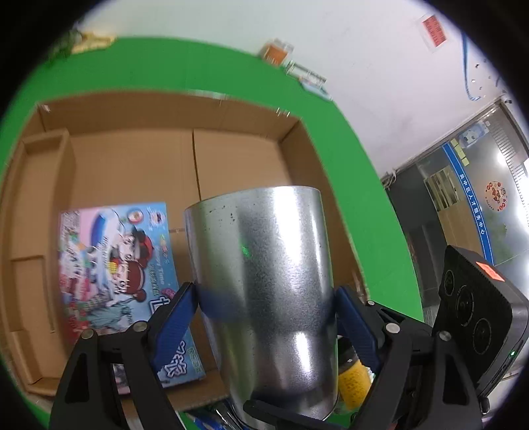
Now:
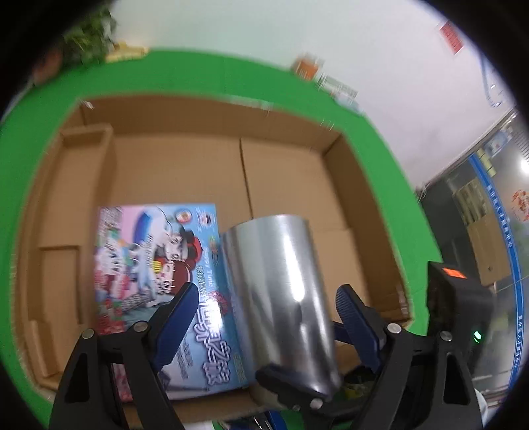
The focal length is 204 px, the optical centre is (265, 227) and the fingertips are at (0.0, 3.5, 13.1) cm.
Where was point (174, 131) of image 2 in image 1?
[127, 124]
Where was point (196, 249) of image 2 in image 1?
[147, 248]
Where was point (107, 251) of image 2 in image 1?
[68, 255]
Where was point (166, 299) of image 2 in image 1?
[123, 298]
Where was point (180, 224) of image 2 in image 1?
[132, 224]
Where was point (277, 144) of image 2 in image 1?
[232, 134]
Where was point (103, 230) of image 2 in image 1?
[64, 234]
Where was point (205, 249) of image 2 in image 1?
[156, 248]
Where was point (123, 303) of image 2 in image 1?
[86, 304]
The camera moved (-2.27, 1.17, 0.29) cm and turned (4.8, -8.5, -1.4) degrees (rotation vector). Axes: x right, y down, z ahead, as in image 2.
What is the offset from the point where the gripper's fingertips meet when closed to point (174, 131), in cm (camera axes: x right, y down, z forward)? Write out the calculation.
In image 1: (127, 124)
Lens distortion: too large to triangulate
Depth by eye ≈ 25.4 cm
Right of the camera ≈ -13.5 cm
Down from the camera ≈ -14.1 cm
From the fingertips = (right, down, depth) - fingertips = (-13.5, -14.1, 25.4) - (0.0, 3.5, 13.1) = (-13.5, -17.6, 12.3) cm
Is that point where the fingertips would close? no
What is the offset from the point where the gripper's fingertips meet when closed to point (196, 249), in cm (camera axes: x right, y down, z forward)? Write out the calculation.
In image 1: (147, 248)
Lens distortion: too large to triangulate
Depth by eye ≈ 17.6 cm
Right of the camera ≈ -6.3 cm
Down from the camera ≈ 2.0 cm
From the fingertips = (right, down, depth) - fingertips = (-6.3, 2.0, 17.6) - (0.0, 3.5, 13.1) = (-6.3, -1.5, 4.5) cm
Is that point where the fingertips would close? no
